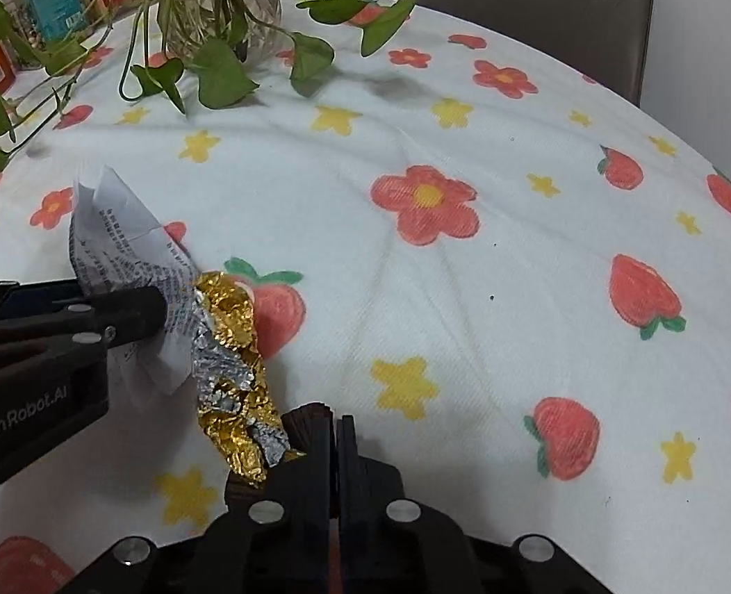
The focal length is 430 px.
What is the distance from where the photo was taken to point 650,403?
0.160m

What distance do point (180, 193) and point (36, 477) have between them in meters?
0.160

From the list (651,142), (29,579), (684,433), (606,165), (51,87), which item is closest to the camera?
(29,579)

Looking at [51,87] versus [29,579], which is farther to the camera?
[51,87]

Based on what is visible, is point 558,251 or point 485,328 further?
point 558,251

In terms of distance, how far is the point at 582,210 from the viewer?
0.715ft

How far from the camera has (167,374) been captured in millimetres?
150

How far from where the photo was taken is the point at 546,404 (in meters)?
0.159

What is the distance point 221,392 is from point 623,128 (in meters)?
0.332

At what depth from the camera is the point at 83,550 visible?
0.116m

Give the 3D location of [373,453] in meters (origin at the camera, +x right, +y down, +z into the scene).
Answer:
(0.003, 0.056, 0.147)

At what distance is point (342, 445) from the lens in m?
0.105

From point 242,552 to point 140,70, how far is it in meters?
0.337

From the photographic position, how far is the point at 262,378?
12.5cm

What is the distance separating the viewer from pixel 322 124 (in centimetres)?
24.2

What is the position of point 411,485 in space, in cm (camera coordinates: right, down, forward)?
(1.7, 6.6, 14.1)

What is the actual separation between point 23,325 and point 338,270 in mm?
131

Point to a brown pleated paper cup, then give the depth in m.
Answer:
(303, 423), 0.123 m
